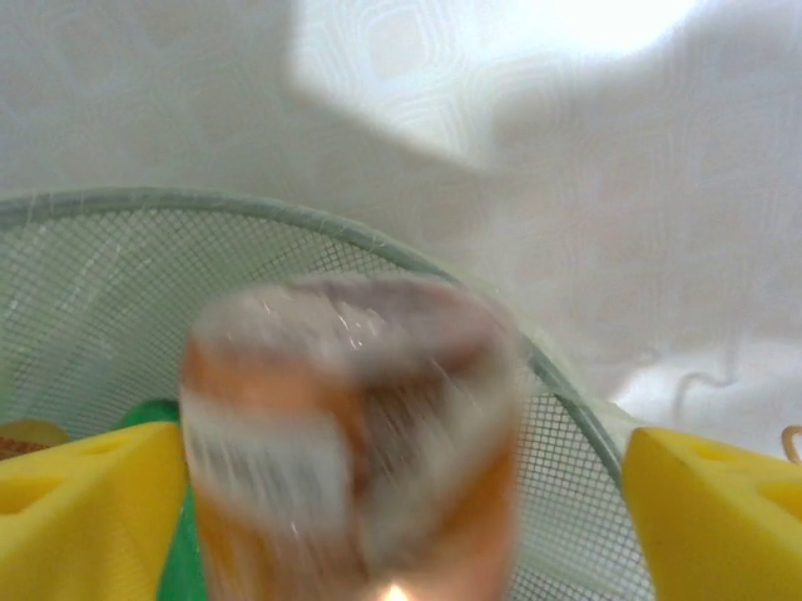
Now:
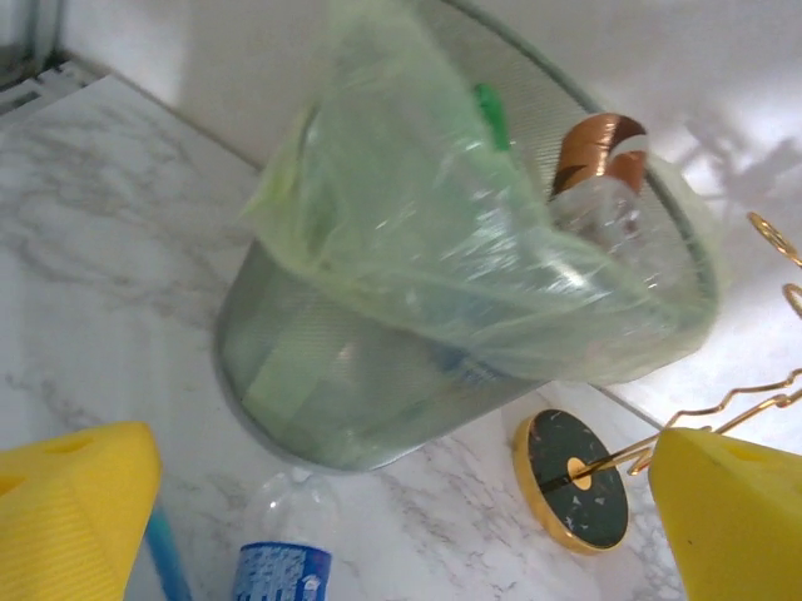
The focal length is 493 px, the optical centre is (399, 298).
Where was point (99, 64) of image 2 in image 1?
out of view
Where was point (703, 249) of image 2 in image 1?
out of view
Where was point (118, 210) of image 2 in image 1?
out of view
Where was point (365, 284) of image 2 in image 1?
out of view
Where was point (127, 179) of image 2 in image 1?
out of view
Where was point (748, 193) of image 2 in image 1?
[768, 323]
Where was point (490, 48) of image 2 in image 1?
[260, 248]
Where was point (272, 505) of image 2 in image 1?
out of view
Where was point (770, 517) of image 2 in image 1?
on the gripper
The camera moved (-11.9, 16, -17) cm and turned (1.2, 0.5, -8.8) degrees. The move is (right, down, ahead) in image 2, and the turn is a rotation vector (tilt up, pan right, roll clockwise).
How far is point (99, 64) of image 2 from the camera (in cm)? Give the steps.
Match in image 1: out of view, so can't triangulate
Depth ≈ 51.5 cm
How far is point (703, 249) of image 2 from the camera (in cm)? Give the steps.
Match in image 1: out of view, so can't triangulate
Depth ≈ 31.4 cm
